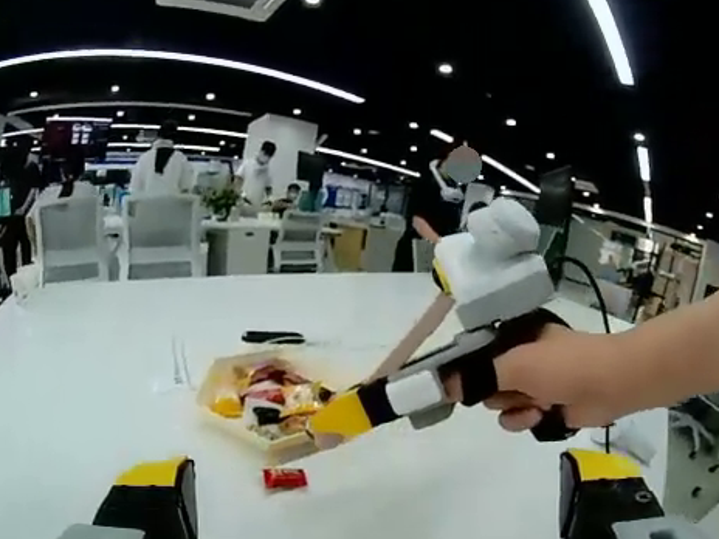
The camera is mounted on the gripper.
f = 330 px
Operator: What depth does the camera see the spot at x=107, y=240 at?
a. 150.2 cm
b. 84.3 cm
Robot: a. 150.2 cm
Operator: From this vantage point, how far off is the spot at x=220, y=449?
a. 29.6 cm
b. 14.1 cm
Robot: a. 29.6 cm
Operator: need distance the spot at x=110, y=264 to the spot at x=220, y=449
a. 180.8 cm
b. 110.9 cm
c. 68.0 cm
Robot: a. 180.8 cm
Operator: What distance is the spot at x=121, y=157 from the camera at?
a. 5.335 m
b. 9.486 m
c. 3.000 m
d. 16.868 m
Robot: a. 5.335 m
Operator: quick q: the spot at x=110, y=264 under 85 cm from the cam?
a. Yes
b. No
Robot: b. No
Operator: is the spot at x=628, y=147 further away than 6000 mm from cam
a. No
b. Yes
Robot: a. No
